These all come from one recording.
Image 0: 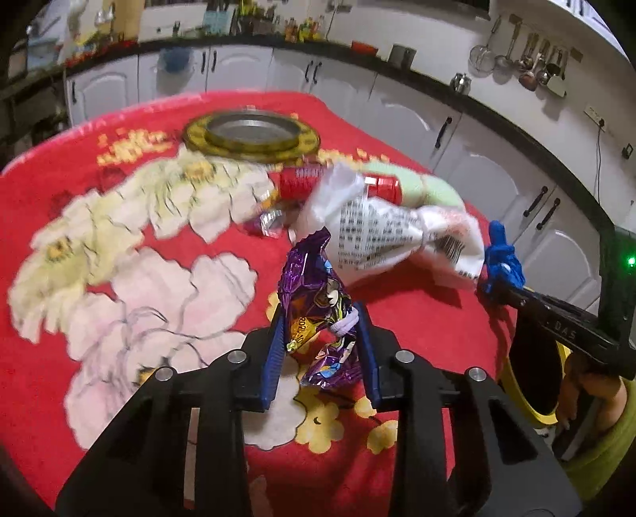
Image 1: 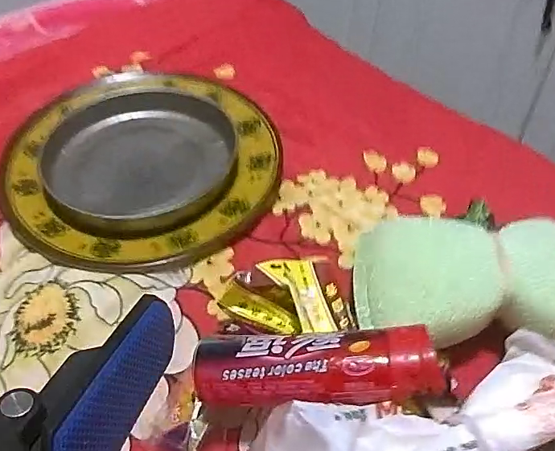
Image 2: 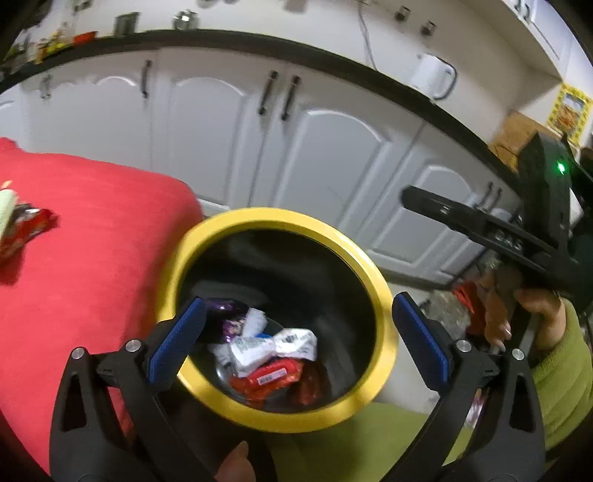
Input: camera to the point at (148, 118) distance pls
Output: around 54.7 cm
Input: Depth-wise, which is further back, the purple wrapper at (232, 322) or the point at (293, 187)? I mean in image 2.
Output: the point at (293, 187)
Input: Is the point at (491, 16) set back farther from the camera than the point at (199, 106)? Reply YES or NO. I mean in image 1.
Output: YES
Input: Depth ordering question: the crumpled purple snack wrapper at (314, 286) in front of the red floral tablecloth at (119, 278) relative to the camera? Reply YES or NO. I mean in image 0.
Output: YES
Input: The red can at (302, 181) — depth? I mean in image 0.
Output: around 17.8 cm
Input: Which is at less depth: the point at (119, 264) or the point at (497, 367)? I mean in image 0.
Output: the point at (119, 264)
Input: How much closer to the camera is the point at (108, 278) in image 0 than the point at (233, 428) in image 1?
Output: 8.6 cm
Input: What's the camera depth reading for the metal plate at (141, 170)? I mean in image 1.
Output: around 32.1 cm
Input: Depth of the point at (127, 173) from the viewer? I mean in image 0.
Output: around 19.3 cm
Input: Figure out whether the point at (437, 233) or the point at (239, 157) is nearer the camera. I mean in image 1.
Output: the point at (437, 233)
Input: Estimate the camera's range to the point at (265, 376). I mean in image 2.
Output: around 32.2 cm
